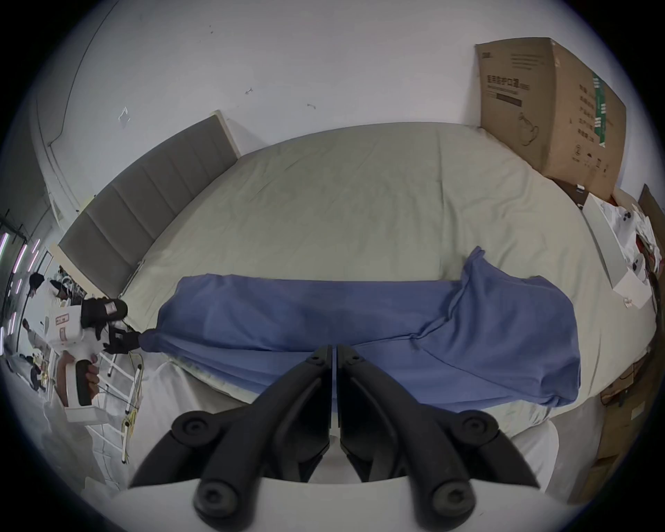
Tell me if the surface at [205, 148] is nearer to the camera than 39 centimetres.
nope

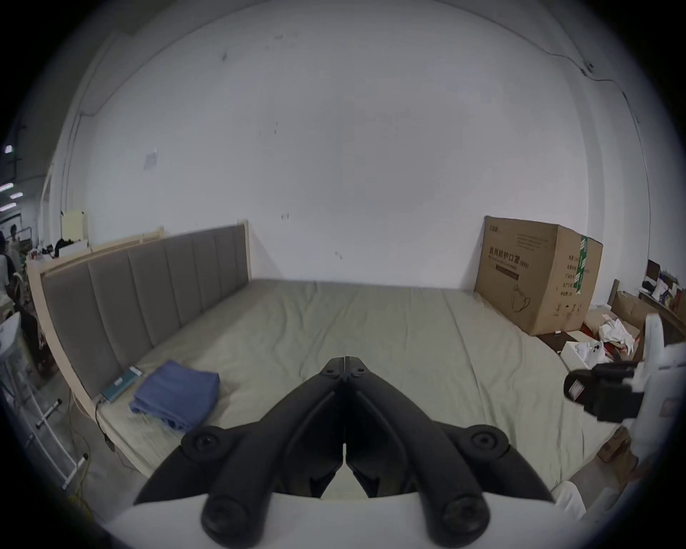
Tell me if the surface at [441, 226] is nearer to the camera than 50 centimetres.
nope

